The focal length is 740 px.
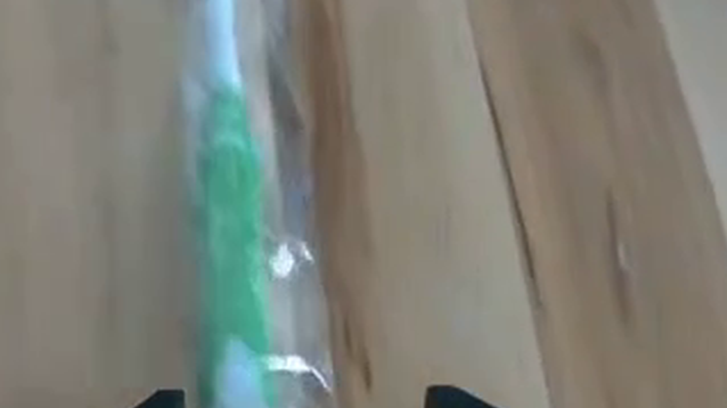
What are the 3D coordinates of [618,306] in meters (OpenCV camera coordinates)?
(0.047, 0.020, 0.146)

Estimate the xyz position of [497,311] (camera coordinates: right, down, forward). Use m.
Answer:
(0.024, 0.020, 0.140)

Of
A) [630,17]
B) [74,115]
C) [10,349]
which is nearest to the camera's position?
[10,349]

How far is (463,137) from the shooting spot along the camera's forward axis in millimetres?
154

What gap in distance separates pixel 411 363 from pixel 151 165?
0.059m

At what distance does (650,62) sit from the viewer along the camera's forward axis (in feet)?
0.570

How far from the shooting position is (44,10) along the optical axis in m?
0.143

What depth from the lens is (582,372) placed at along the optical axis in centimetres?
13.8

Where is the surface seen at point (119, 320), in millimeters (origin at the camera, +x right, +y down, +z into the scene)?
(-42, 20, 121)

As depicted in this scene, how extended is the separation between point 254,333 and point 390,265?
2.9 centimetres

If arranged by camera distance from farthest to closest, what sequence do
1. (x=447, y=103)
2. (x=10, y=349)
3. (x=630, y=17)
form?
(x=630, y=17)
(x=447, y=103)
(x=10, y=349)

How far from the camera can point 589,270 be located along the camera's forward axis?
0.148 meters

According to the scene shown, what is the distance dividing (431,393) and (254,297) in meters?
0.039

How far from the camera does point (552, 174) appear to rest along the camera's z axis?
0.510ft

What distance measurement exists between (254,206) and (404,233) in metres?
0.029

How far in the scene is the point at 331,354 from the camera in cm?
12.8

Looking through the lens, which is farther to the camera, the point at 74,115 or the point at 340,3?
the point at 340,3

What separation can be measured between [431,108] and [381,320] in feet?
0.153

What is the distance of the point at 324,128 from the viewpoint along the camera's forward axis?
0.484ft

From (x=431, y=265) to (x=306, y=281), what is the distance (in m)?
0.024

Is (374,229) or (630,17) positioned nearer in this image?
(374,229)

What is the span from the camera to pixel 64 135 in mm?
133

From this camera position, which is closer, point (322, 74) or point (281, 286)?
point (281, 286)
